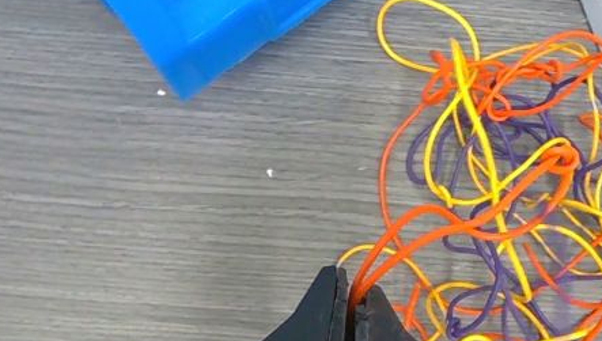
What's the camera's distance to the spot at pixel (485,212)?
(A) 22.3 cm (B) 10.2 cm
A

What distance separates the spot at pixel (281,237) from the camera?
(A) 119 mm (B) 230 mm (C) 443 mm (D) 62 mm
B

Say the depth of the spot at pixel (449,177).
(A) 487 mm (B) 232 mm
B

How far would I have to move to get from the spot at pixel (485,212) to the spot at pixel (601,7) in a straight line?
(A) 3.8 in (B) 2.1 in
A

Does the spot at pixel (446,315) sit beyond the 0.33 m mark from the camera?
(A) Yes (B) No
B

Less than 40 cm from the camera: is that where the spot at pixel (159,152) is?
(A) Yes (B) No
A

